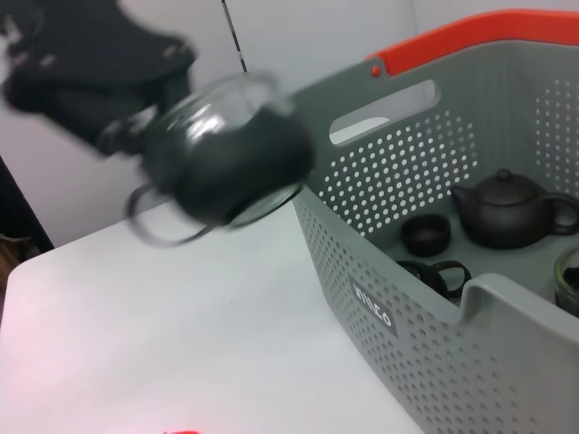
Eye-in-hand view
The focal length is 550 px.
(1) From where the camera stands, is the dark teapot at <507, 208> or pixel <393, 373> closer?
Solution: pixel <393, 373>
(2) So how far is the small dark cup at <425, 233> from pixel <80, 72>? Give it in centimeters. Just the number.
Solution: 34.6
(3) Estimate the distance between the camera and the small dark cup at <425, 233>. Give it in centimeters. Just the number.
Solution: 53.4
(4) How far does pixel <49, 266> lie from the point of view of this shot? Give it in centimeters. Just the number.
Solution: 73.2
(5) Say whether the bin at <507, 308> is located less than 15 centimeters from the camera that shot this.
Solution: No.
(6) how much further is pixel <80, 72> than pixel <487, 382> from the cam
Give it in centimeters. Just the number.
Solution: 5.8
